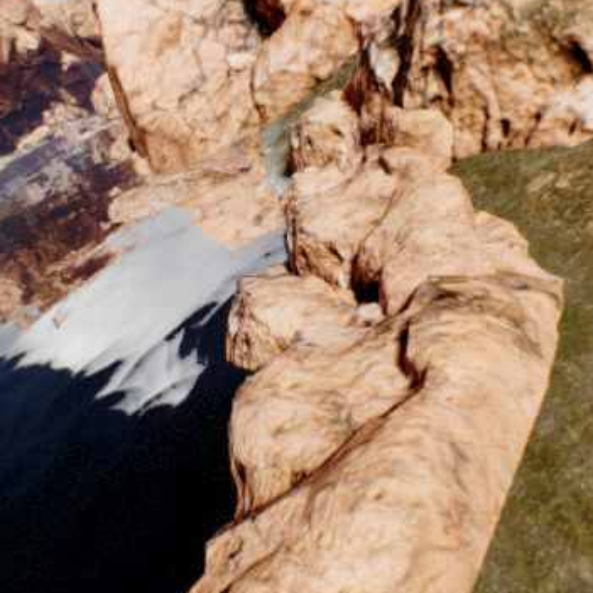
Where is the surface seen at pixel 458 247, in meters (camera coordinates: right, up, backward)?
(5.09, 1.66, -18.11)

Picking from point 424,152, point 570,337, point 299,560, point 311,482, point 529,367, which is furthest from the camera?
point 424,152

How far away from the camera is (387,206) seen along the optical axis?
23284 mm

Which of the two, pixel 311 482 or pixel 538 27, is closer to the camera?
pixel 311 482

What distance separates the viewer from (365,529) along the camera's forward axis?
925 centimetres

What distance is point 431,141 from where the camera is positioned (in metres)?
25.5

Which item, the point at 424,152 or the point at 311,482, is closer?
the point at 311,482

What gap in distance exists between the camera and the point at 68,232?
50827 millimetres

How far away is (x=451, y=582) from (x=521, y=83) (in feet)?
66.2

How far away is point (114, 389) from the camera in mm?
24869

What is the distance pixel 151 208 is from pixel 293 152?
51.1 ft

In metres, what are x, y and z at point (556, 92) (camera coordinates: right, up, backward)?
(10.16, 8.20, -22.30)

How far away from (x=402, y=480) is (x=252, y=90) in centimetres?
5126

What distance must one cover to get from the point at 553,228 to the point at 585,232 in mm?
1097

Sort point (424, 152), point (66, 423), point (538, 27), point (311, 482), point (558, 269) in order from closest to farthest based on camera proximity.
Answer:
1. point (311, 482)
2. point (558, 269)
3. point (538, 27)
4. point (66, 423)
5. point (424, 152)

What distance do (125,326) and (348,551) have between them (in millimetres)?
23076

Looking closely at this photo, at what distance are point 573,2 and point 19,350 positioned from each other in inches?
1319

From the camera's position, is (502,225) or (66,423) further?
(66,423)

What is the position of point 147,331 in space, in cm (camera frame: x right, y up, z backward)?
(-800, -182, -2819)

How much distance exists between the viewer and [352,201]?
24290mm

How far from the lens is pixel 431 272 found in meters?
17.9

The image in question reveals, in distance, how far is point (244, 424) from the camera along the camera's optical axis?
14.3 m

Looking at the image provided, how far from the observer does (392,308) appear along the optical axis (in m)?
17.8
